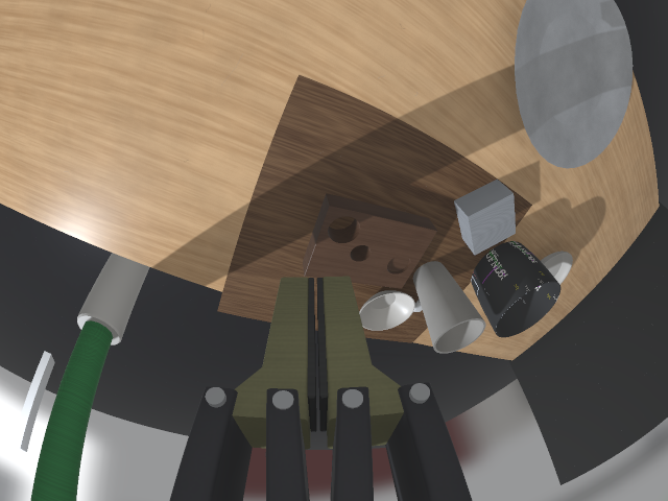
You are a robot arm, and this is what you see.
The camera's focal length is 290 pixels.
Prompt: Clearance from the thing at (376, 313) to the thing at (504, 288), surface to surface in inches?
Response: 4

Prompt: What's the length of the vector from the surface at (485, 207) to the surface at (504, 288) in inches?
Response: 5

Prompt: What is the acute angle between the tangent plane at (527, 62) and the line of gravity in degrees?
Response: 69

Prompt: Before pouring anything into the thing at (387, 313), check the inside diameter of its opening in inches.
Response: 3

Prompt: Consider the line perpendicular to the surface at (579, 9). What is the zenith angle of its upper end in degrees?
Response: 16

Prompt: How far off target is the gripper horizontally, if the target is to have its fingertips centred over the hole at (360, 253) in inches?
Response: 6

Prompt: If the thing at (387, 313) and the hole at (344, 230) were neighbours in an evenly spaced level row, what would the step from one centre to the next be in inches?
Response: 7

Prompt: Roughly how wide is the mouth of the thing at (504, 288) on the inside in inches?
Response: 5

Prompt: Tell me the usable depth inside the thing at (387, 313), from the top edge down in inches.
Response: 1

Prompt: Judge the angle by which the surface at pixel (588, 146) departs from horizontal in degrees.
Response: 21

